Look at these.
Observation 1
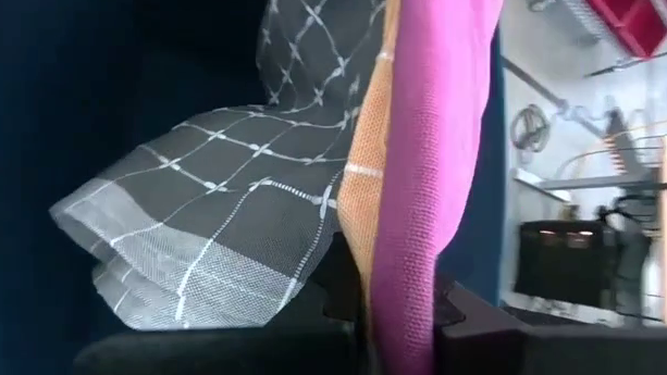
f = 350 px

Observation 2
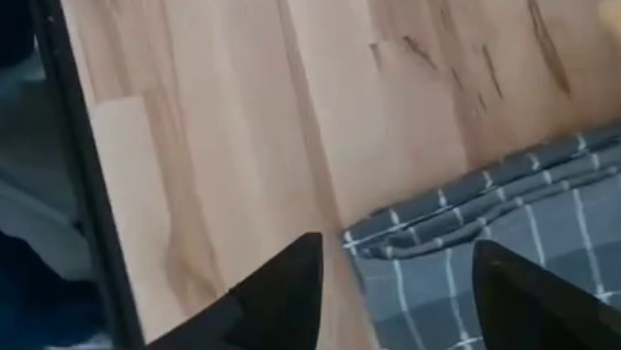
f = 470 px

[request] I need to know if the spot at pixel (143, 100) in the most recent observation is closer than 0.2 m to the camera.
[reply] No
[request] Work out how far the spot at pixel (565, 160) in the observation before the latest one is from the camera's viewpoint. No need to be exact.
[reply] 2.18 m
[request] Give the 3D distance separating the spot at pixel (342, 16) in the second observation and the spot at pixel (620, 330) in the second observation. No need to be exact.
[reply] 0.27 m
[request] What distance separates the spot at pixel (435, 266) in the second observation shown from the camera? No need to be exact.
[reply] 0.28 m
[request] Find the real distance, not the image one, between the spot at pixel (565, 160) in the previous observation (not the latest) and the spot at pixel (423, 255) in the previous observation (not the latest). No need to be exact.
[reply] 2.56 m
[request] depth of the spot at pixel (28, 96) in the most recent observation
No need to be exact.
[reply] 1.17 m
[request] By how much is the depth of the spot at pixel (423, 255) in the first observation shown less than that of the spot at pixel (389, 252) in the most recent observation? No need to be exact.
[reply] 0.21 m
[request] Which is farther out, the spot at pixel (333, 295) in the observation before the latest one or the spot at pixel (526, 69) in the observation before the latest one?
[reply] The spot at pixel (526, 69) in the observation before the latest one
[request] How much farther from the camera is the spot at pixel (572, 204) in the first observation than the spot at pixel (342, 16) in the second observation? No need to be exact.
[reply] 1.88 m
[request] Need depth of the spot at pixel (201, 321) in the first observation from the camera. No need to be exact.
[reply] 0.14 m
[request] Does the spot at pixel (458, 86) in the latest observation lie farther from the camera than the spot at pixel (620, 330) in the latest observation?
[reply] Yes
